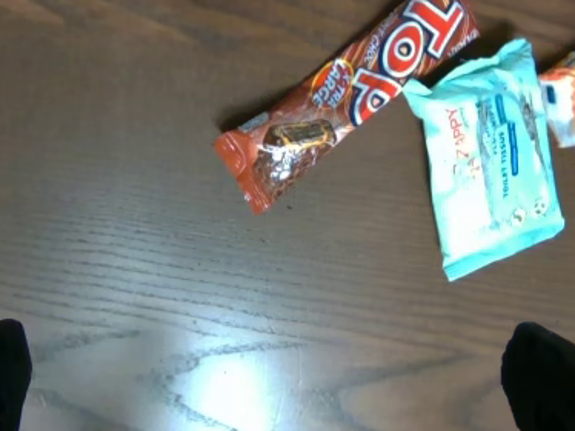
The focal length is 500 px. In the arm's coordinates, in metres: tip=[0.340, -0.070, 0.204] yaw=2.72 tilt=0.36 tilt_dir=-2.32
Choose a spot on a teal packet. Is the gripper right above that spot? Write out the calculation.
Teal packet: pixel (480, 111)
Where the gripper would land: (220, 188)
Error right in the picture ≈ 0.144 m
Error up in the picture ≈ 0.047 m
Picture right, in the arm's axes = (cos(yaw), sin(yaw)) = (cos(2.72), sin(2.72)) = (-0.912, 0.409)
Picture up, in the arm's axes = (-sin(yaw), cos(yaw)) = (-0.409, -0.912)
Move = error right * picture right + error up * picture up = 0.144 * (-0.912, 0.409) + 0.047 * (-0.409, -0.912) = (-0.151, 0.016) m
Target = tip + move = (0.340, -0.070) + (-0.151, 0.016) = (0.189, -0.054) m
Distance to move = sqrt((-0.151)^2 + 0.016^2) = 0.152 m
Lined up (within 0.02 m)? 0.152 >= 0.02, so no
